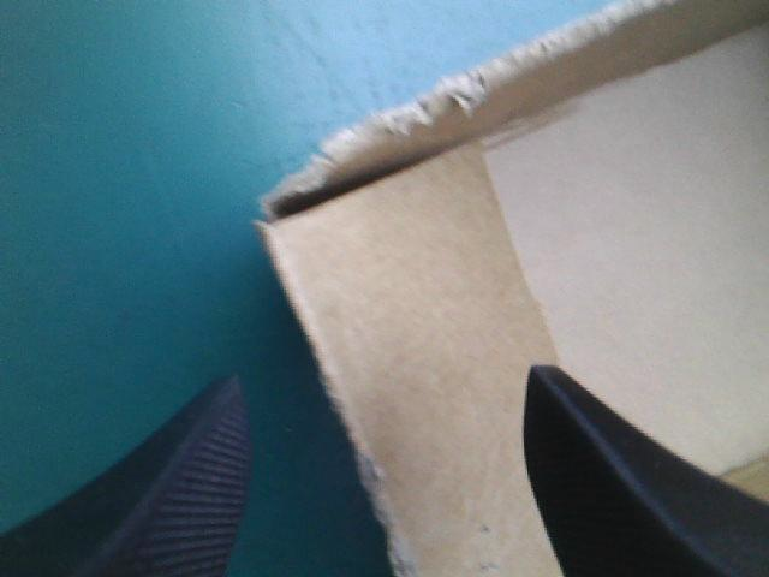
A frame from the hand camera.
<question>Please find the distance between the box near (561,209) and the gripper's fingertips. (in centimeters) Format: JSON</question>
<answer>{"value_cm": 14.9}</answer>
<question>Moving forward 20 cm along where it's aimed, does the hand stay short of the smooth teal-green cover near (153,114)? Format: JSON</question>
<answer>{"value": false}</answer>
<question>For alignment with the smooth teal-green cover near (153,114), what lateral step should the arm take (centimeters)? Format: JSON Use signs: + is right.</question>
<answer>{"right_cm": -8.5}</answer>
